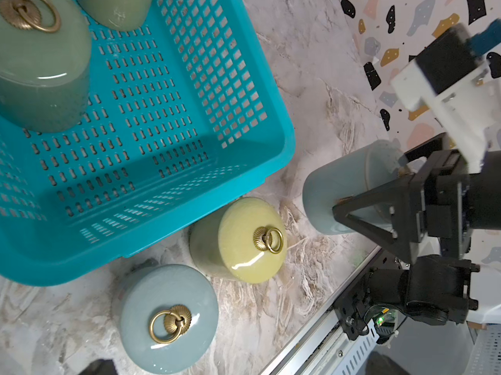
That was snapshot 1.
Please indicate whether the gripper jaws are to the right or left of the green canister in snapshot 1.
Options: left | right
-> right
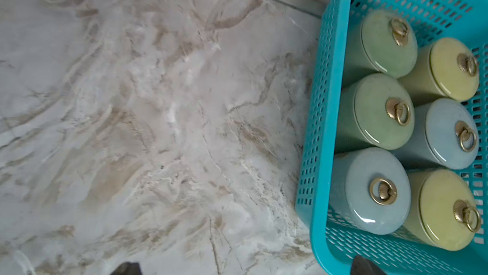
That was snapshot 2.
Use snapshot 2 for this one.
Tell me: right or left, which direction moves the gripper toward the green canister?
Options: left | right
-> right
